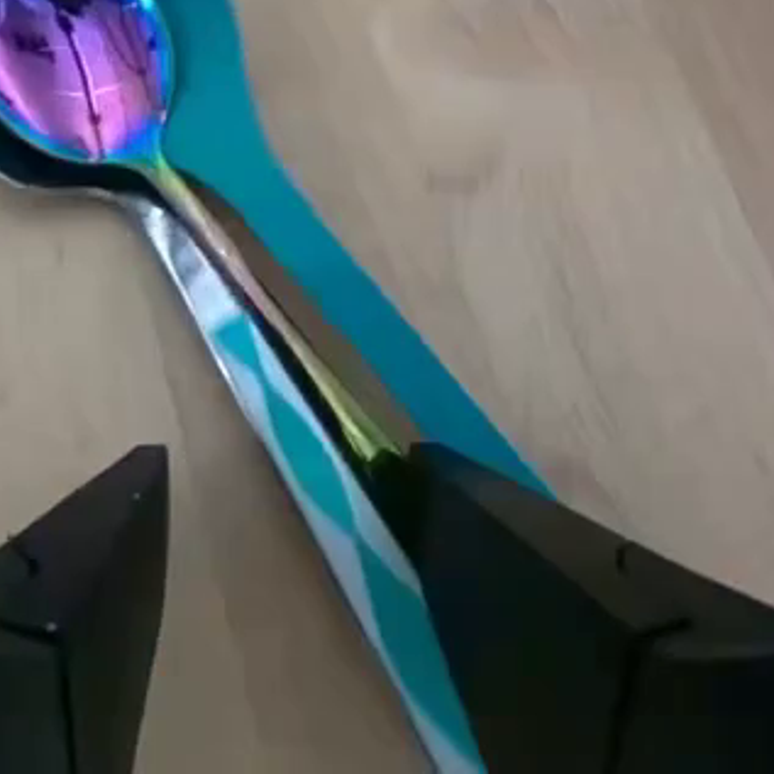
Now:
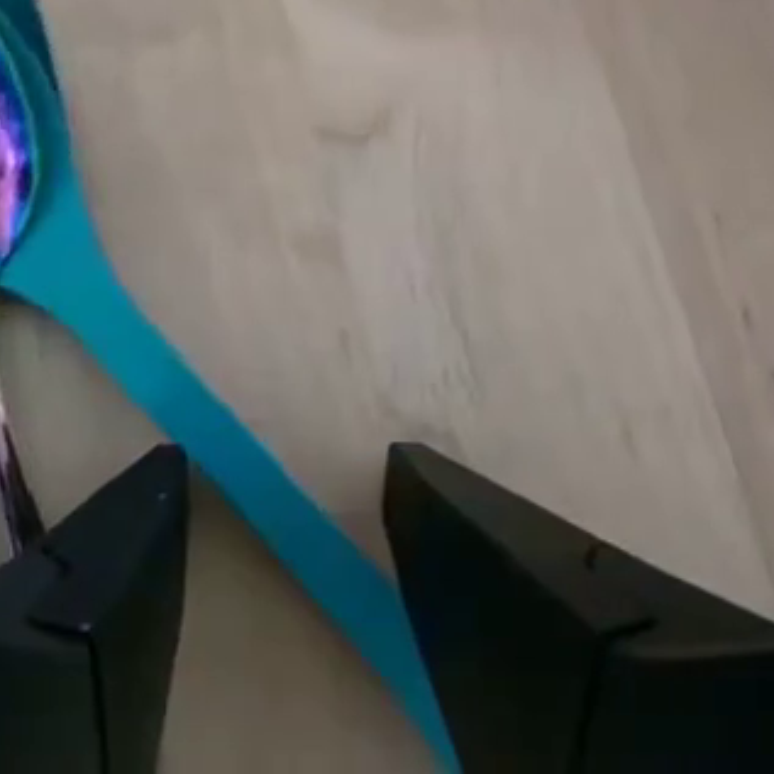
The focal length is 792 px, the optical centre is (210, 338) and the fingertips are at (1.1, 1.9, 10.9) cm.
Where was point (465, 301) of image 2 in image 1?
[588, 337]
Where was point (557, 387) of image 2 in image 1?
[690, 417]
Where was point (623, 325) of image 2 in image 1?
[742, 355]
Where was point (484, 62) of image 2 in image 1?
[580, 100]
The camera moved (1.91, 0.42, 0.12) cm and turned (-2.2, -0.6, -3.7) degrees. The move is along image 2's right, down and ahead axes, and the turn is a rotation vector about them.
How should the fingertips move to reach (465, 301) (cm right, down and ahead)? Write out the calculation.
In image 1: (588, 337)
Lens distortion: small
With the camera's turn undone = (588, 337) rotated by (2.2, 0.6, 3.7) degrees = (599, 331)
Disparity in x = 599 - 465 = 134 px
Pixels from centre = 599 - 210 = 389 px
Depth = (focal length * move right - pixels from centre * move ahead) / disparity = (792 * 1.91 - 389 * 0.12) / 134 = (1512.72 - 46.68) / 134 = 1466.04 / 134 = 10.9 cm
Right of the camera = (x - centre x) * depth / focal length = (465 - 210) * 10.9 / 792 = 3.5 cm
Down from the camera = (y - centre y) * depth / focal length = (301 - 338) * 10.9 / 792 = -0.5 cm
Offset = (right, down, depth) - fingertips = (3.5, -0.5, 10.9) - (1.1, 1.9, 10.9) = (2.4, -2.4, 0.0) cm
Would closing now pinch that exact spot? no
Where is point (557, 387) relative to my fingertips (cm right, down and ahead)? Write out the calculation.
In image 1: (690, 417)
Lens distortion: small
With the camera's turn undone = (690, 417) rotated by (2.2, 0.6, 3.7) degrees = (694, 418)
Disparity in x = 694 - 557 = 137 px
Pixels from centre = 694 - 210 = 484 px
Depth = (focal length * move right - pixels from centre * move ahead) / disparity = (792 * 1.91 - 484 * 0.12) / 137 = (1512.72 - 58.08) / 137 = 1454.64 / 137 = 10.6 cm
Right of the camera = (x - centre x) * depth / focal length = (557 - 210) * 10.6 / 792 = 4.6 cm
Down from the camera = (y - centre y) * depth / focal length = (387 - 338) * 10.6 / 792 = 0.7 cm
Offset = (right, down, depth) - fingertips = (4.6, 0.7, 10.6) - (1.1, 1.9, 10.9) = (3.5, -1.2, -0.3) cm
Would closing now pinch that exact spot? maybe
